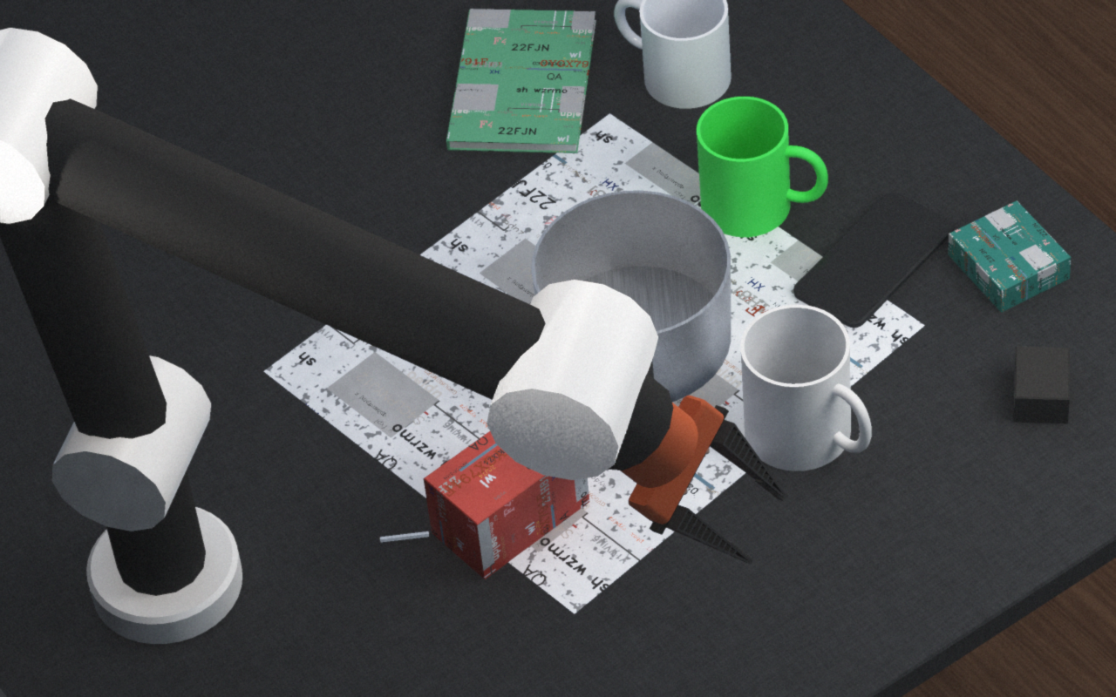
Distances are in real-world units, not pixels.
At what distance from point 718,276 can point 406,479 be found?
328 millimetres

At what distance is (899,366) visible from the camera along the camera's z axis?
3053 mm

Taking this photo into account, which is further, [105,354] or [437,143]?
[437,143]

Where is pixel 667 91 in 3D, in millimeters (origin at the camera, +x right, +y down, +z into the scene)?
(100, -236, 3267)

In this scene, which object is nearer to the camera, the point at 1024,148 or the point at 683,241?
the point at 683,241

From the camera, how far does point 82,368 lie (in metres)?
2.69

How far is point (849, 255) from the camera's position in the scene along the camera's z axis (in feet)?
10.27

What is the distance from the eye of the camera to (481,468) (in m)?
2.91

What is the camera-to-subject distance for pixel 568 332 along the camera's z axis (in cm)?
246.7

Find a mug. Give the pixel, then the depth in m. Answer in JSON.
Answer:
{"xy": [750, 166], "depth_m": 3.097}

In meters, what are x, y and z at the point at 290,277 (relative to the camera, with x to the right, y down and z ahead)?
(-0.187, -0.050, 2.494)

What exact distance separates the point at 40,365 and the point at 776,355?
25.59 inches

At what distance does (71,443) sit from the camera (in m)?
2.76

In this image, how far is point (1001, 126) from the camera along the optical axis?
13.511ft

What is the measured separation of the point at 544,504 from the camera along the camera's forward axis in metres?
2.93

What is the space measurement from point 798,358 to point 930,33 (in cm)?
130.1

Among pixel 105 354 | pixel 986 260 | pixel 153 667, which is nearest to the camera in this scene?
pixel 105 354

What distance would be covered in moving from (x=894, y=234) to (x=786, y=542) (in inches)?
13.78
